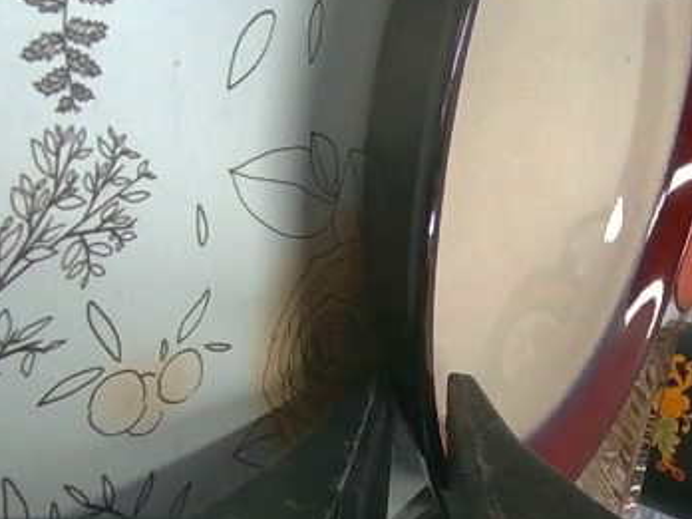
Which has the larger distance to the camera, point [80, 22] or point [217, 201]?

Point [217, 201]

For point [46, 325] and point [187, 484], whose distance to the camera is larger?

Point [187, 484]

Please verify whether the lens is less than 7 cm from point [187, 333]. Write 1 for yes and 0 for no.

0

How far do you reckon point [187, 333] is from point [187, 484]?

2.5 cm

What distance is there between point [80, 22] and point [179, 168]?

2.2 cm

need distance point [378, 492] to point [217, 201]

4.9 cm

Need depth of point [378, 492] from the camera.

11.6 cm

